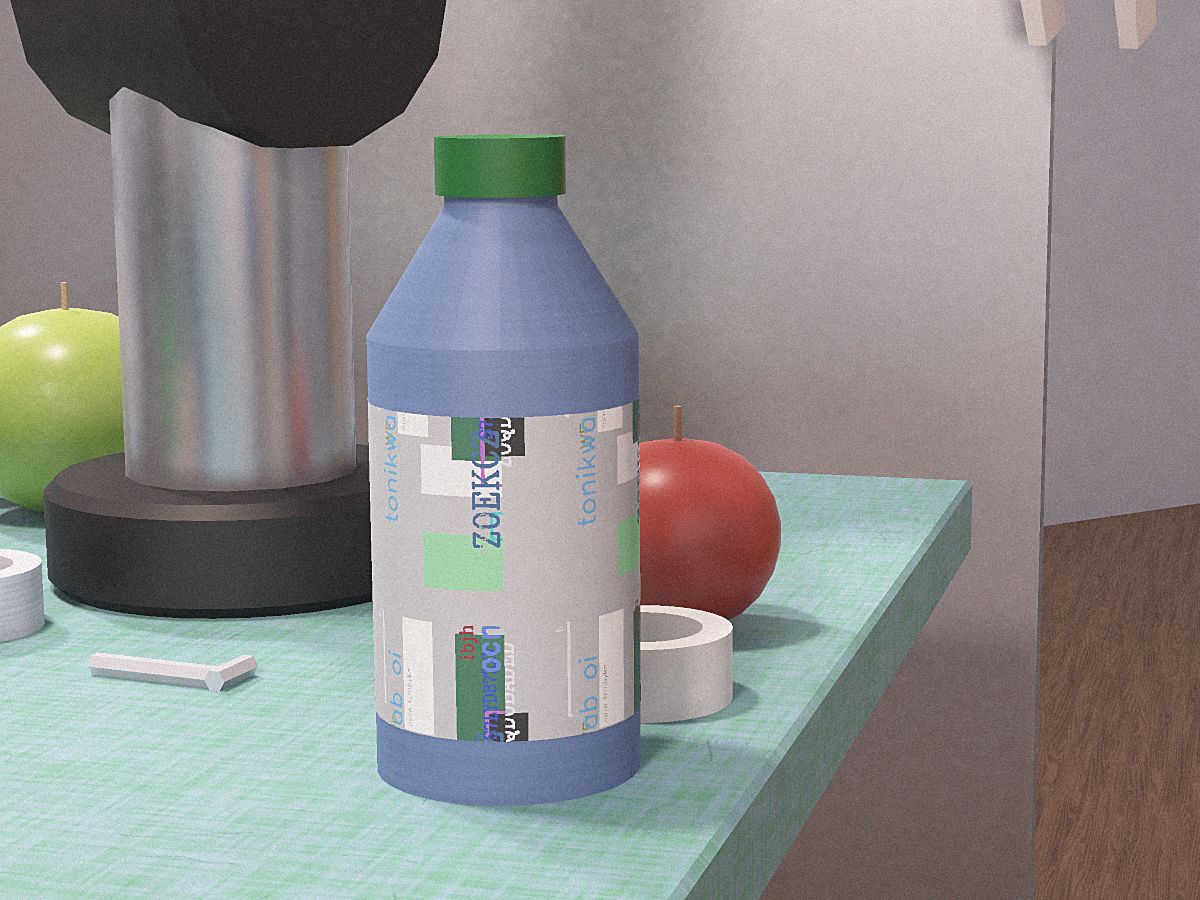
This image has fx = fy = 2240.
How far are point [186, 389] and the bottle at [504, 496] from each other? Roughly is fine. 0.23 metres
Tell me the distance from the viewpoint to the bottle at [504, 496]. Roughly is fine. 0.49 metres
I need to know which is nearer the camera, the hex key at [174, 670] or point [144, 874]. point [144, 874]
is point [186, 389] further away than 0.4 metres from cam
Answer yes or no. yes
